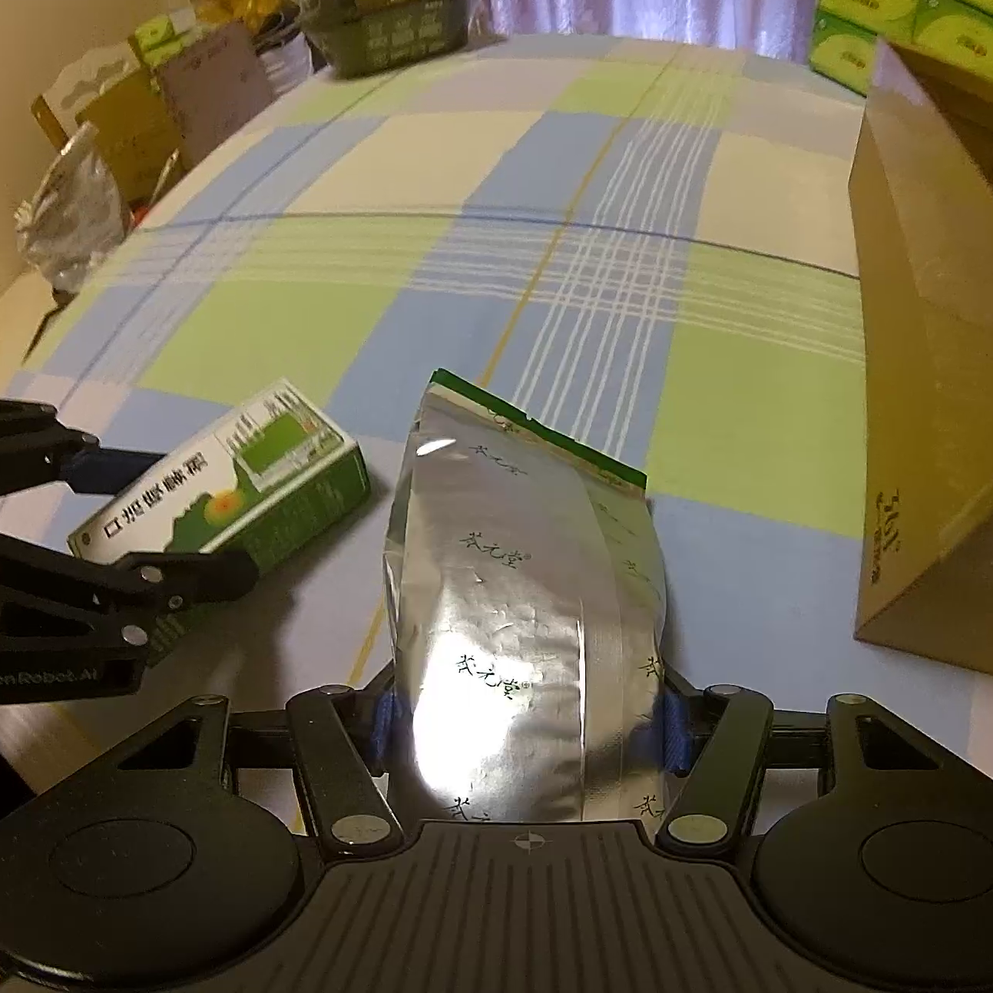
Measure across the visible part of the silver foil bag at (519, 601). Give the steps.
True size ≈ 6.0 cm
Edges: (387, 602), (664, 601)
Apparent size = √((664 - 387)² + (602 - 601)²) = 277 px
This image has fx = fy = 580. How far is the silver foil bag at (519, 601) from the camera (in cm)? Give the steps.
Distance from the camera = focal length · true size / apparent size = 580 · 6.0 / 277 = 12.6 cm
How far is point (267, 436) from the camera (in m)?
0.198
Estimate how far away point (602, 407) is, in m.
0.235
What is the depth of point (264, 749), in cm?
8.1
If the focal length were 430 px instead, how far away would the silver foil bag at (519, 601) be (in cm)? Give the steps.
Distance from the camera = focal length · true size / apparent size = 430 · 6.0 / 277 = 9.3 cm
